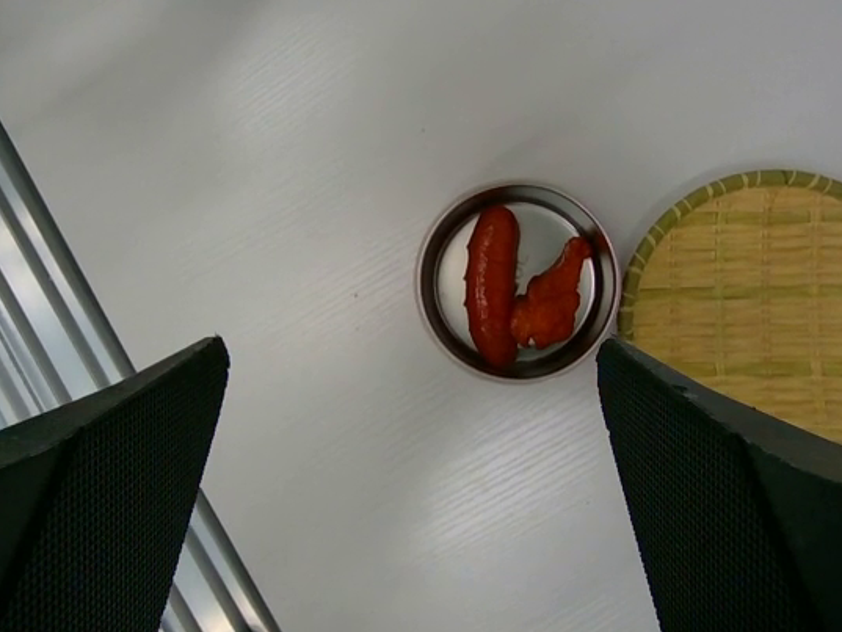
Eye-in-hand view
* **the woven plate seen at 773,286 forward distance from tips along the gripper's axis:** 14.4 cm
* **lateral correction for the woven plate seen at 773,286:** 21.3 cm right
